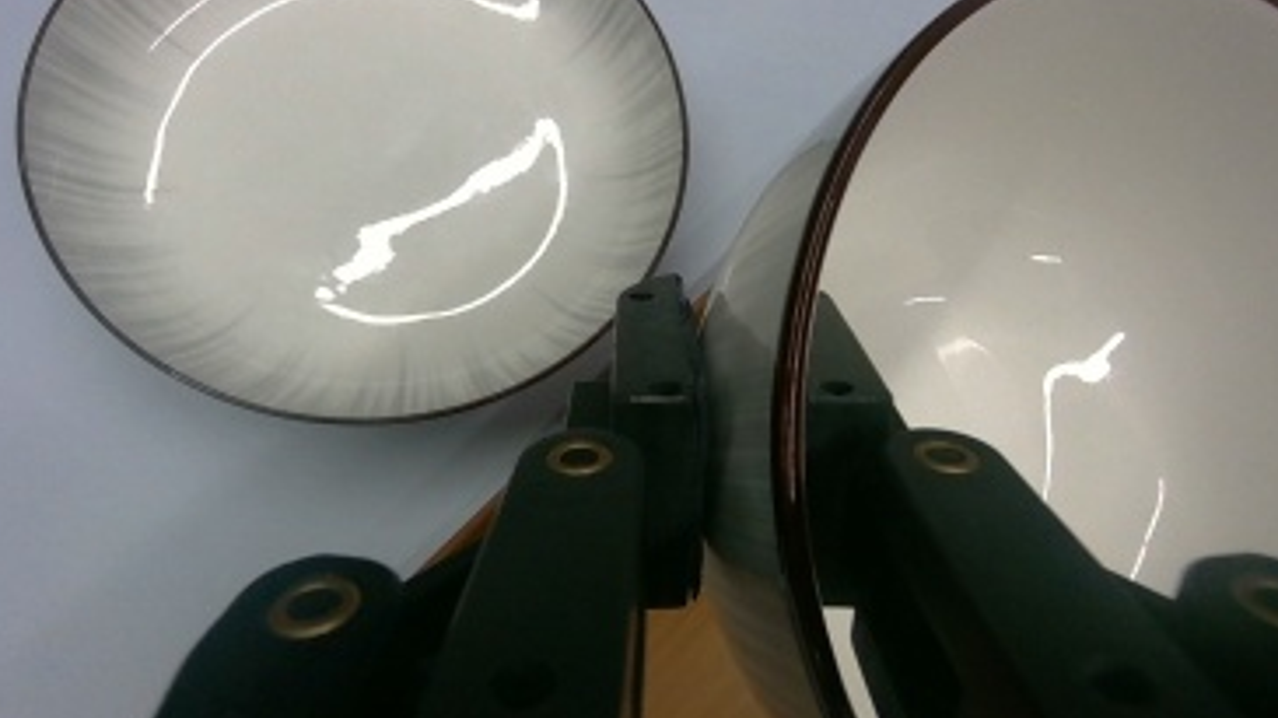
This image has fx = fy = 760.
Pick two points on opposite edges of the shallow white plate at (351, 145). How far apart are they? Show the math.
Actual size: about 17.3 cm
Opposite edges: (29, 189), (681, 189)
Size in the image = 681 - 29 = 652 px
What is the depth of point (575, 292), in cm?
23.1
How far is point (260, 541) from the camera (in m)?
0.209
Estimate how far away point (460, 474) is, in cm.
22.4
